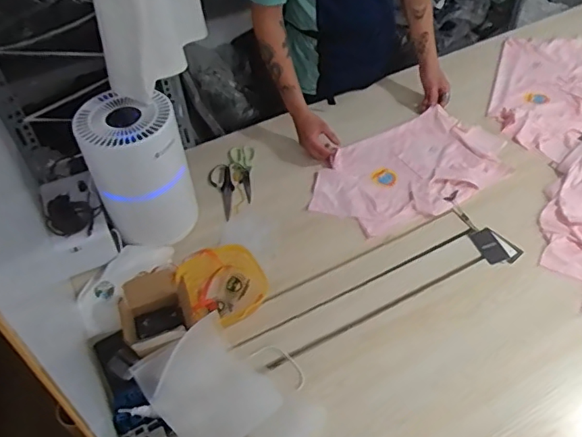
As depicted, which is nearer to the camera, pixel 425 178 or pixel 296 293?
pixel 296 293

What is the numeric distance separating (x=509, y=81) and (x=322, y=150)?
0.66 metres

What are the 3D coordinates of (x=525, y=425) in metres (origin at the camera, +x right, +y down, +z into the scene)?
(0.402, 0.355, 0.895)

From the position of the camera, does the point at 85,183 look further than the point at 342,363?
Yes

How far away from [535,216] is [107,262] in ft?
3.21

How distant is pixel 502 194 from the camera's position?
1258mm

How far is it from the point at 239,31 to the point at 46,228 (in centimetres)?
166.0

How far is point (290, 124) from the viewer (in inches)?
59.09

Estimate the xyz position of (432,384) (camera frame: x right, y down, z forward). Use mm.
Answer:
(258, 303, 953)

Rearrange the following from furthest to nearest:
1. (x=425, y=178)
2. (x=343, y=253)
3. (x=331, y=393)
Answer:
(x=425, y=178), (x=343, y=253), (x=331, y=393)

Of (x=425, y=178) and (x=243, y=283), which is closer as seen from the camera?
(x=243, y=283)

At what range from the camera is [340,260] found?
115.2 cm

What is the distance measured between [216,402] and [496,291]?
0.61 m

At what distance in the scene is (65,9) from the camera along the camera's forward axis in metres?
1.00

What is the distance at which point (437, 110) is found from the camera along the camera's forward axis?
1.45 metres

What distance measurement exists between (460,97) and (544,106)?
9.38 inches

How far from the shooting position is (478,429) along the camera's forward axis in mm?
887

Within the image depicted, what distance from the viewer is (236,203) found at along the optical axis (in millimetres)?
1284

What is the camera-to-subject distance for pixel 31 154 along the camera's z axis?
1258 millimetres

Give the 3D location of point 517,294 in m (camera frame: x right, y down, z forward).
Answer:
(0.472, 0.158, 1.088)

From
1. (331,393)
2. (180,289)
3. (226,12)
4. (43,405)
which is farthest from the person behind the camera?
(226,12)

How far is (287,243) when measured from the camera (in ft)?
3.92

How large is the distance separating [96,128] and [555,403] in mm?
994
